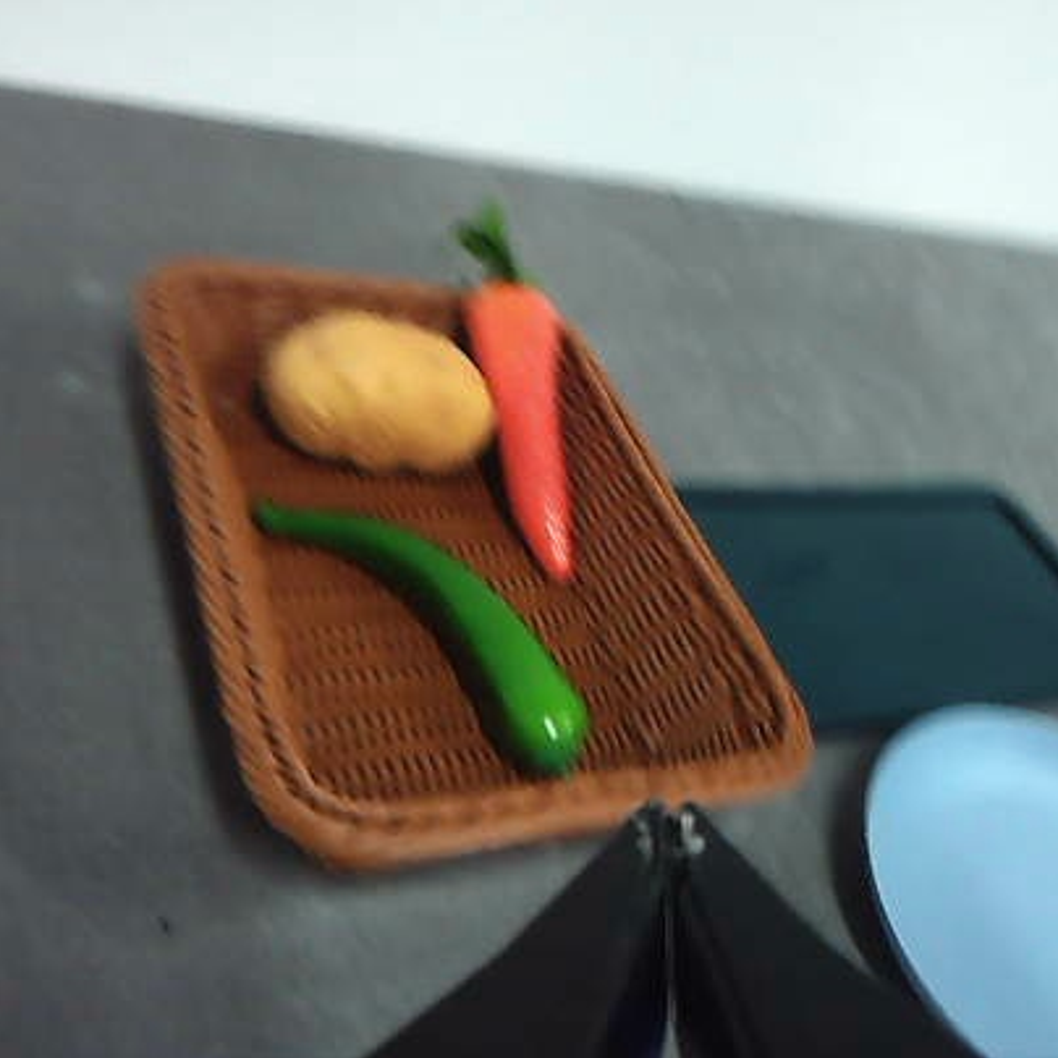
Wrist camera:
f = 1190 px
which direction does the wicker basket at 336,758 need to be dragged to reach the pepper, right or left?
Right
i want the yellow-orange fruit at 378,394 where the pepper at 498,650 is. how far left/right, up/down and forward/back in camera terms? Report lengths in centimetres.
Right 5.5 centimetres, down 10.0 centimetres, back 4.9 centimetres
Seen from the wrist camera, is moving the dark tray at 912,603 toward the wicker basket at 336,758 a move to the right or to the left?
Left
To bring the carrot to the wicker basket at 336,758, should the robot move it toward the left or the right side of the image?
Left
